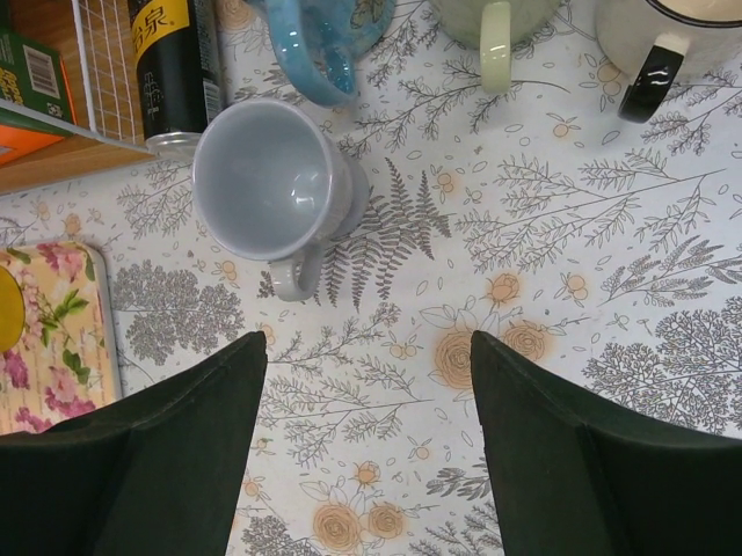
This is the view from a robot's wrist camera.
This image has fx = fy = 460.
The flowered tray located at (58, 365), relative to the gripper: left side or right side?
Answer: left
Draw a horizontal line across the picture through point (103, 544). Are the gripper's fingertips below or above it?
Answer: above
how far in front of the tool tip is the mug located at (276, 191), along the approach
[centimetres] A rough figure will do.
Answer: 17cm
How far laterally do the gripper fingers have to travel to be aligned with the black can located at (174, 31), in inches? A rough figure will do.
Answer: left: 5in
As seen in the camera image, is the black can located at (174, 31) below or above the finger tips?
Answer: above
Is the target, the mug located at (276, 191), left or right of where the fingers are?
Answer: left
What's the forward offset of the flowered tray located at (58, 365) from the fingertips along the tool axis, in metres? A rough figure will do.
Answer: 0.13m
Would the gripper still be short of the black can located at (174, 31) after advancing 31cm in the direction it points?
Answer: no
